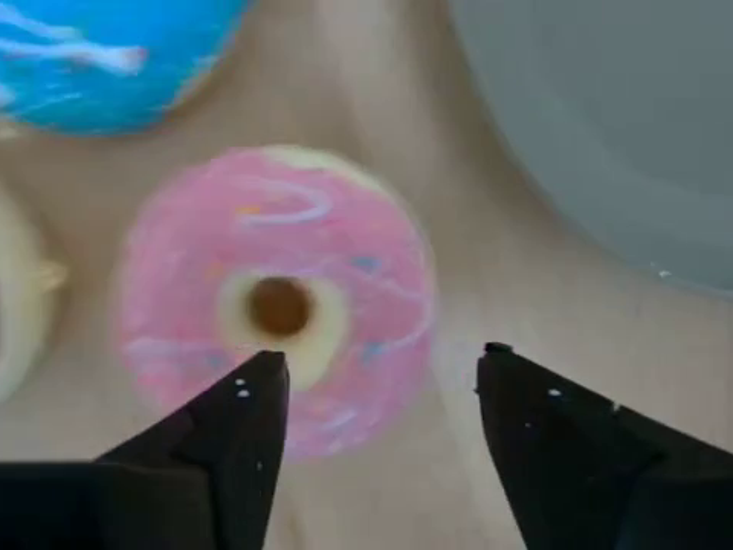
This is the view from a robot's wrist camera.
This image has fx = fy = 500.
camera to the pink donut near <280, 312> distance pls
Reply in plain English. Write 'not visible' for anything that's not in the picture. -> Around 146 mm.
